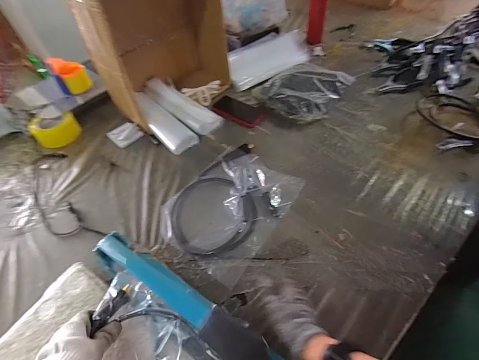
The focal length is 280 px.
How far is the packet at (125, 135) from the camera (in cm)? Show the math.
Endpoints: (113, 142), (137, 126)
Actual span ≈ 9.0 cm
Span in the image = √((137 - 113)² + (142 - 126)²) = 29 px
Distance = focal length · actual span / span in the image = 280 · 9.0 / 29 = 86.9 cm
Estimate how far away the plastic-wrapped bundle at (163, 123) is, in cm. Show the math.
Endpoints: (135, 93), (197, 144)
Actual span ≈ 23.9 cm
Span in the image = √((197 - 135)² + (144 - 93)²) = 80 px
Distance = focal length · actual span / span in the image = 280 · 23.9 / 80 = 83.7 cm
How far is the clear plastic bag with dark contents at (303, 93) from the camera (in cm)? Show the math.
Endpoints: (252, 90), (344, 90)
Actual span ≈ 29.0 cm
Span in the image = 344 - 252 = 92 px
Distance = focal length · actual span / span in the image = 280 · 29.0 / 92 = 88.3 cm
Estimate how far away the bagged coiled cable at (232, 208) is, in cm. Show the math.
Endpoints: (300, 178), (221, 283)
Actual span ≈ 31.2 cm
Span in the image = √((300 - 221)² + (283 - 178)²) = 131 px
Distance = focal length · actual span / span in the image = 280 · 31.2 / 131 = 66.7 cm
